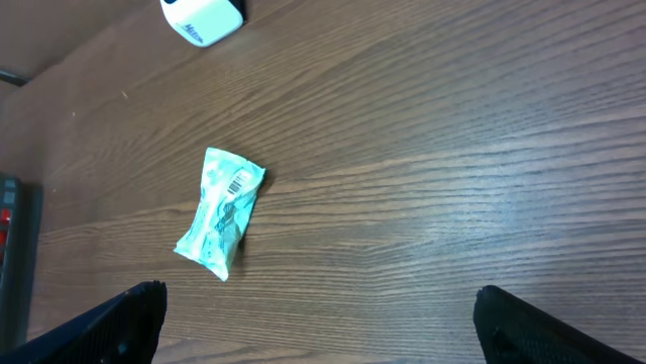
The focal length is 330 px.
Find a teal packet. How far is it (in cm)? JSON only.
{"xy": [232, 176], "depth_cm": 34.9}
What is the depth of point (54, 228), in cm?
59.2
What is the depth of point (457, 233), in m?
0.26
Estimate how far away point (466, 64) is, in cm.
27.3
